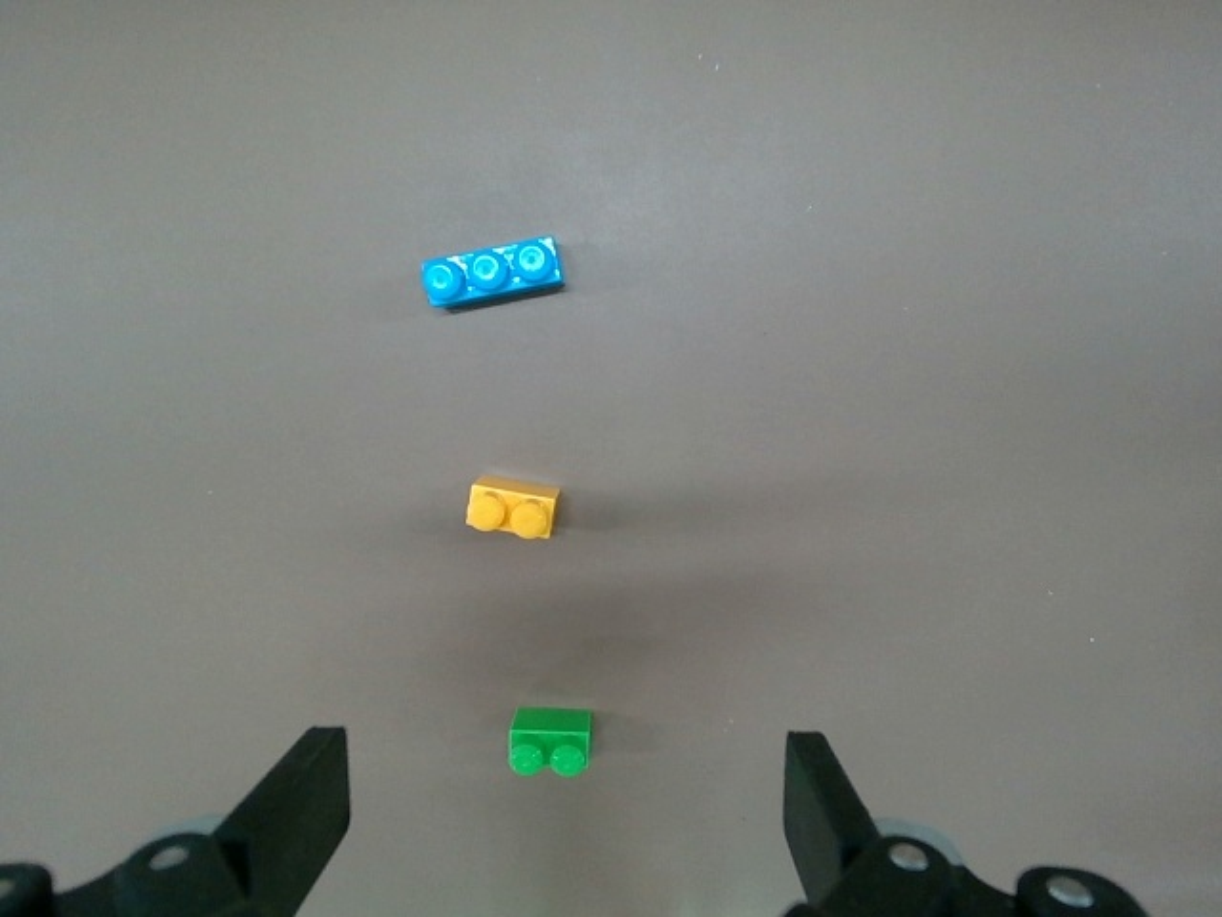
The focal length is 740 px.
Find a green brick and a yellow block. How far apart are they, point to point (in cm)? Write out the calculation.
Green brick: at (548, 736), depth: about 58.1 cm
Yellow block: at (503, 505), depth: about 54.0 cm
Offset in the image plane: about 18.6 cm
Depth offset = 58.1 - 54.0 = 4.1 cm
Straight-line distance = sqrt(offset in the image plane^2 + depth offset^2) = sqrt(18.6^2 + 4.1^2) = 19.0 cm
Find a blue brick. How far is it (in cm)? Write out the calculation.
Pixel: (520, 268)
Edges: (423, 288), (560, 260)
Size in the image = sqrt((560 - 423)^2 + (288 - 260)^2) = 140 px
Physical size: about 9.6 cm
Distance from the camera = focal length * physical size / size in the image = 740 * 9.6 / 140 = 50.7 cm
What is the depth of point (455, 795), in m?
0.632
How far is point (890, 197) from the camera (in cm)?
54.1
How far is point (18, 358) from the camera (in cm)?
56.2
